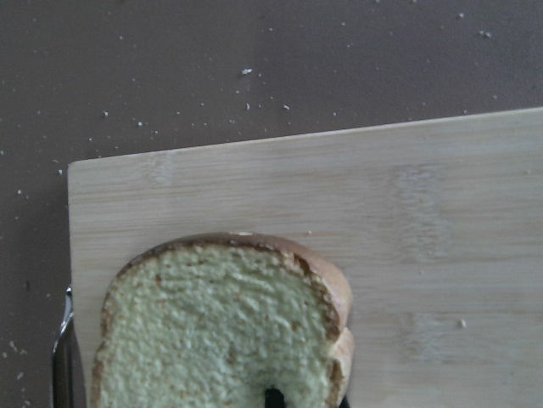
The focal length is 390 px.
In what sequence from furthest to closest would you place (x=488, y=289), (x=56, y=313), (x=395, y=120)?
(x=56, y=313), (x=395, y=120), (x=488, y=289)

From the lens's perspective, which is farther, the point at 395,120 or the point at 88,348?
the point at 88,348

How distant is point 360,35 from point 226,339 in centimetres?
14.1

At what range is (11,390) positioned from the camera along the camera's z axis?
0.719 feet

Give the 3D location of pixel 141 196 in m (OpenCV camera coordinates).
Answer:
(-0.062, -0.003, 0.186)

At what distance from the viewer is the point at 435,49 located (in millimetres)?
166

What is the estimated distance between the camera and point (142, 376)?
0.527 feet

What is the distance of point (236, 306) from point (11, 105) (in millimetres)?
180

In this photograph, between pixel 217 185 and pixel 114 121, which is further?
pixel 114 121

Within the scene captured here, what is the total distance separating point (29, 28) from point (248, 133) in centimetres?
14.6

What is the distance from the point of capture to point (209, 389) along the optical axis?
6.04 inches

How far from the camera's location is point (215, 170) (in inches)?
6.96

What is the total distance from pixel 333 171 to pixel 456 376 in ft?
0.303

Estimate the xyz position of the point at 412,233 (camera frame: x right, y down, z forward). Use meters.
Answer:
(0.055, 0.012, 0.155)

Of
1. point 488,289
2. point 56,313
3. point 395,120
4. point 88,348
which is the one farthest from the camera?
point 56,313

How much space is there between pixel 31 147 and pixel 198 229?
0.117 m

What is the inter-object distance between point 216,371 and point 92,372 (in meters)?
0.057

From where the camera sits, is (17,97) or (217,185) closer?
(217,185)

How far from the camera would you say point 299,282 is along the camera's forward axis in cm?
14.7

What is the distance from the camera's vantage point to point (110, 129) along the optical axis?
206 millimetres

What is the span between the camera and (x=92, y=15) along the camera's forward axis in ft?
0.690

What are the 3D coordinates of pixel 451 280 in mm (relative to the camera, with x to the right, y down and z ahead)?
(69, 30, 151)

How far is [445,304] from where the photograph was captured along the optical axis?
0.151 meters
